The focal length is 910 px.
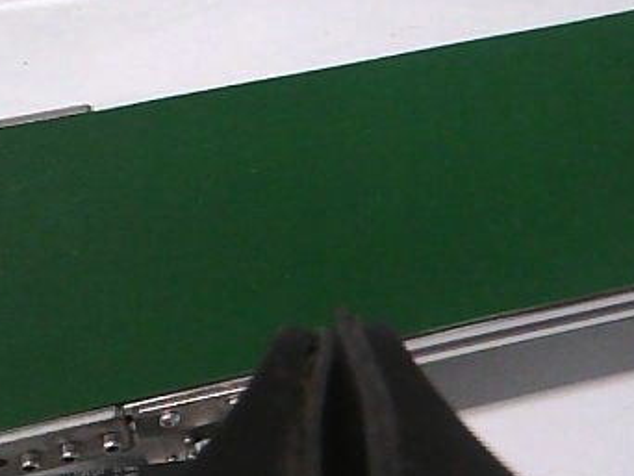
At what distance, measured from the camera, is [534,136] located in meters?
0.397

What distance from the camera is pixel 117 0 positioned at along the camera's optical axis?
1.853ft

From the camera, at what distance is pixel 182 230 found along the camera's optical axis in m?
0.375

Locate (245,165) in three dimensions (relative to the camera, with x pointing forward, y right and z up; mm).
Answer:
(394, -31, 32)

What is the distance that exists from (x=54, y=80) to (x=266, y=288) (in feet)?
0.793

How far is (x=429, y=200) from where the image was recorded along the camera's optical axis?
1.242ft

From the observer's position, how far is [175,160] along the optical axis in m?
0.398

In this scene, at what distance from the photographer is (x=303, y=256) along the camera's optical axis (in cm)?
36.5

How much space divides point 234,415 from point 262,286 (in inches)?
10.43

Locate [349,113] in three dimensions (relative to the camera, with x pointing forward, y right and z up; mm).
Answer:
(410, 15, 56)

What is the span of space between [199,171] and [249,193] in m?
0.026

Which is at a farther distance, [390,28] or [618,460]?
[390,28]

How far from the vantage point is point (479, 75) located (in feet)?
1.378

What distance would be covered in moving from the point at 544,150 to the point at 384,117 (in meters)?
0.072

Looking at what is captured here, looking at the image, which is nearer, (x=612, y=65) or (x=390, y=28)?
(x=612, y=65)

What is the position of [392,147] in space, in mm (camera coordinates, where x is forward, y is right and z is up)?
(397, 33, 40)

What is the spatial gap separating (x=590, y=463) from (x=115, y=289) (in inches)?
8.07

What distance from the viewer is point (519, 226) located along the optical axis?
1.208 ft

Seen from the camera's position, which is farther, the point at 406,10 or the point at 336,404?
the point at 406,10

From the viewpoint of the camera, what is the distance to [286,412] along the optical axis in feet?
0.308

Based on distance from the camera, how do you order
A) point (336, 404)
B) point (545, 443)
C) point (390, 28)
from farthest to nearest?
point (390, 28) > point (545, 443) > point (336, 404)

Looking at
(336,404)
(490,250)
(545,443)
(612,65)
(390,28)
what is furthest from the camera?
(390,28)

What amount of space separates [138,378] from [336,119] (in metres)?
0.147
